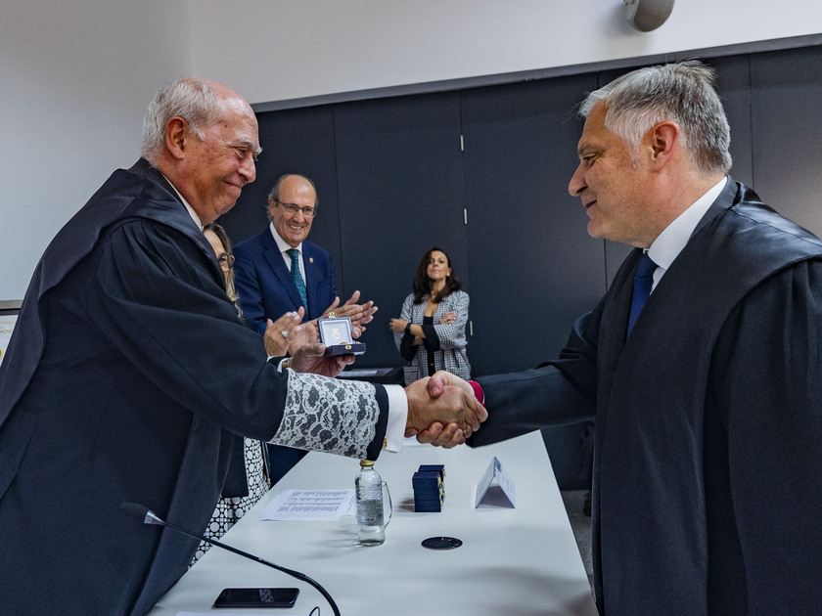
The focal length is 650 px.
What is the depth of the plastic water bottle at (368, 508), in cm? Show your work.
Endpoints: (368, 459), (371, 545)
Actual size ≈ 21.1 cm
Apparent size = √((371 - 368)² + (545 - 459)²) = 86 px
Depth = focal length · actual size / apparent size = 650 · 21.1 / 86 = 159.5 cm
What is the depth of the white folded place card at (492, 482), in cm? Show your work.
Endpoints: (495, 456), (495, 507)
Actual size ≈ 14.3 cm
Apparent size = 507 - 456 = 51 px
Depth = focal length · actual size / apparent size = 650 · 14.3 / 51 = 182.3 cm
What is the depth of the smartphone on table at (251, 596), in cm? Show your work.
Endpoints: (216, 597), (297, 597)
Actual size ≈ 15.6 cm
Apparent size = 297 - 216 = 81 px
Depth = focal length · actual size / apparent size = 650 · 15.6 / 81 = 125.2 cm
